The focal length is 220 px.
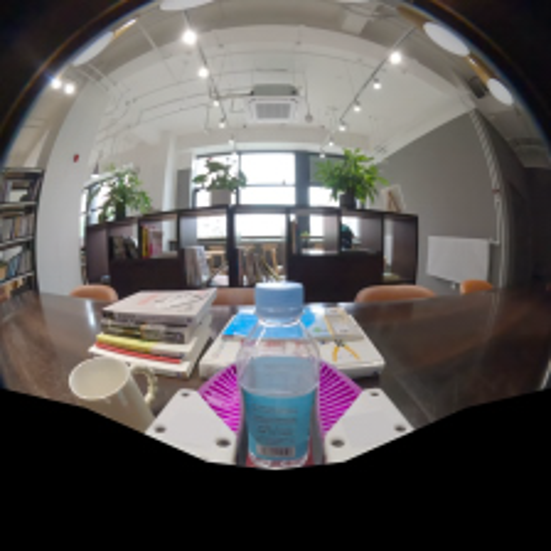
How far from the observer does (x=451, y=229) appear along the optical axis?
100.75 inches

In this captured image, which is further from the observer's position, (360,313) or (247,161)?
(247,161)

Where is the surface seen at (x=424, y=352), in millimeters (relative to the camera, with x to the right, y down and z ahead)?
(286, 151, 321)

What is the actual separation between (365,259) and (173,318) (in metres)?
1.421

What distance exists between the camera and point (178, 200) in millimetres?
5460

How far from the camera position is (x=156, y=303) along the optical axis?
1.362 feet

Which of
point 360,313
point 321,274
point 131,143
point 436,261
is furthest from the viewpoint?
point 131,143

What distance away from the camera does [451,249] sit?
8.350 ft

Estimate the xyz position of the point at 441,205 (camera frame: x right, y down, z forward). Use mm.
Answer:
(2860, -1201, 2731)

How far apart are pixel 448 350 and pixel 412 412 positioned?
21.3cm

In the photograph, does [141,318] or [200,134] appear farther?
[200,134]

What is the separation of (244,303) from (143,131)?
19.638 ft

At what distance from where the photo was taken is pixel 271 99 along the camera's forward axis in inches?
94.66

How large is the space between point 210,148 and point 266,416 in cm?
642.5

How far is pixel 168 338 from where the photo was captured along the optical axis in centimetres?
33.4

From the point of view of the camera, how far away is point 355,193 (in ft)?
5.007

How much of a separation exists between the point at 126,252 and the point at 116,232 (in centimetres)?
29.4

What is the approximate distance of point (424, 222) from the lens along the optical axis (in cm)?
331.6

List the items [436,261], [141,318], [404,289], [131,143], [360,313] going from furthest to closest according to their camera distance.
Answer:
[131,143], [436,261], [404,289], [360,313], [141,318]

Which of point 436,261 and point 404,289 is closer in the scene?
point 404,289

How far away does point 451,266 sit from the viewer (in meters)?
2.541

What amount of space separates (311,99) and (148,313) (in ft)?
16.730

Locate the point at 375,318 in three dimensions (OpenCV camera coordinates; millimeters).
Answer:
(264, 117, 525)
